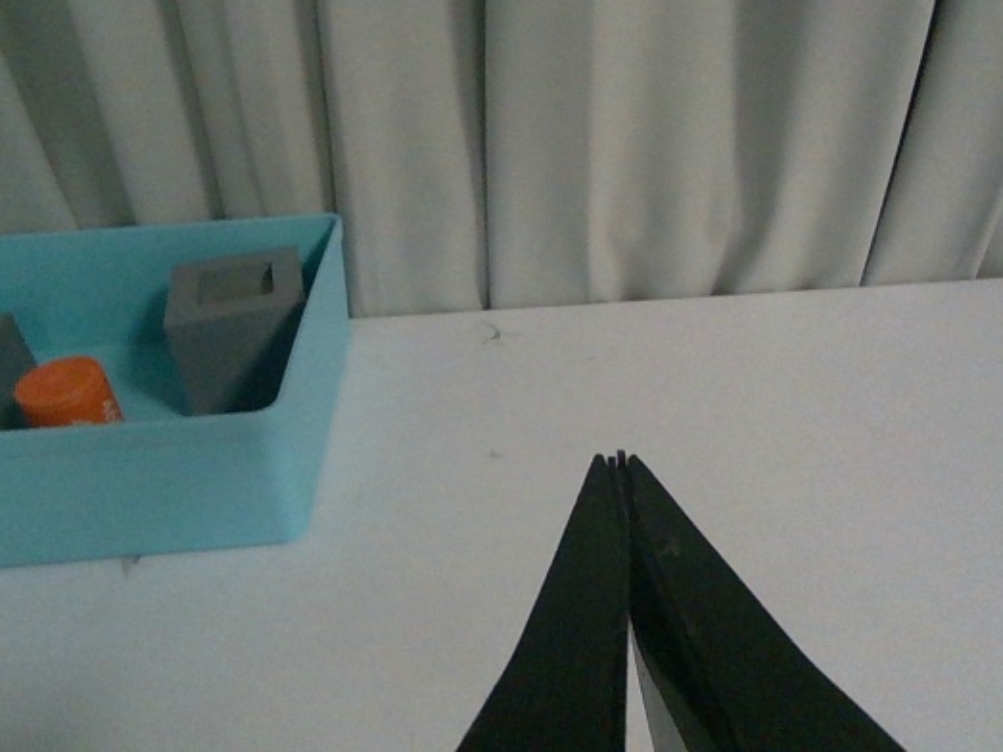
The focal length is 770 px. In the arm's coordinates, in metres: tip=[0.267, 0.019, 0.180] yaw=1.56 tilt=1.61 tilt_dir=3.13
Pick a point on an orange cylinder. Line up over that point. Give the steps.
Orange cylinder: pixel (66, 392)
Spot straight below the gripper: below the picture
Gap right in the picture ≈ -0.282 m
Gap up in the picture ≈ 0.284 m
Picture right, in the arm's axes = (cos(yaw), sin(yaw)) = (cos(1.56), sin(1.56)) = (0.011, 1.000)
Picture up, in the arm's axes = (-sin(yaw), cos(yaw)) = (-1.000, 0.011)
Move = gap right × picture right + gap up × picture up = -0.282 × (0.011, 1.000) + 0.284 × (-1.000, 0.011) = (-0.287, -0.279) m
Target = tip + move = (0.267, 0.019) + (-0.287, -0.279) = (-0.020, -0.260) m
Length of the move = √((-0.287)² + (-0.279)²) = 0.400 m
Lined up before moving (within 0.02 m)? 0.400 ≥ 0.02, so no
